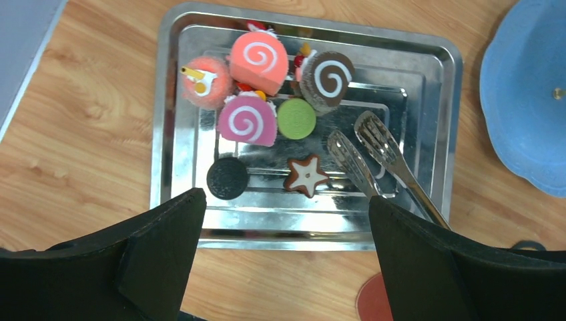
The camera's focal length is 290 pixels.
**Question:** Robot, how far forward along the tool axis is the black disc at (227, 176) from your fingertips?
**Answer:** About 4.1 inches.

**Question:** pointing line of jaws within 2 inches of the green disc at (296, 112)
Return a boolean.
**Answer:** False

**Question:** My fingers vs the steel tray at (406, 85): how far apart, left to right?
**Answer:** Right: 5.5 inches.

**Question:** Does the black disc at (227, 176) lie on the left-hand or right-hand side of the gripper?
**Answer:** Left.

